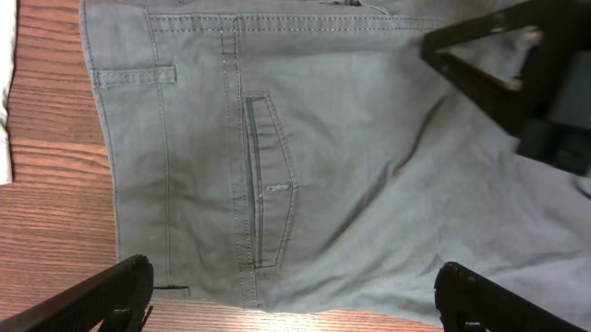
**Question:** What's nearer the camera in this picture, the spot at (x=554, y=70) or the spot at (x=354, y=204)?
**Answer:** The spot at (x=554, y=70)

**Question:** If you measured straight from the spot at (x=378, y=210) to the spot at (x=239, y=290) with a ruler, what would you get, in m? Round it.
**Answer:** 0.13 m

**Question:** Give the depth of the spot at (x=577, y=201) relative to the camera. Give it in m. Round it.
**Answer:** 0.27 m

